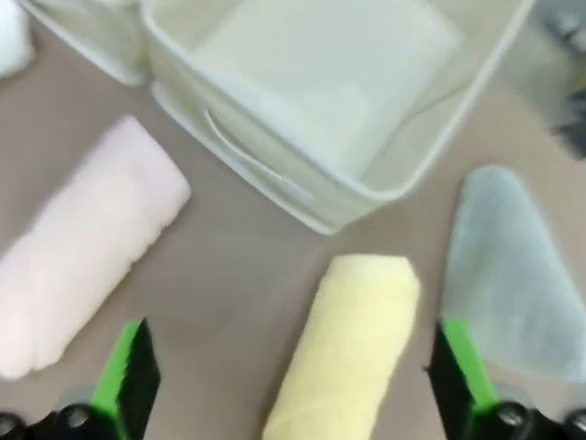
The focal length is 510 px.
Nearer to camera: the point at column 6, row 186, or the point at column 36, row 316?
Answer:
the point at column 36, row 316
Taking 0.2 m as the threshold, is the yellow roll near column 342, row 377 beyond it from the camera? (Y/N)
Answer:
Y
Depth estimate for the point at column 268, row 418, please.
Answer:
about 0.429 m
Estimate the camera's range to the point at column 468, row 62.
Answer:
about 0.411 m
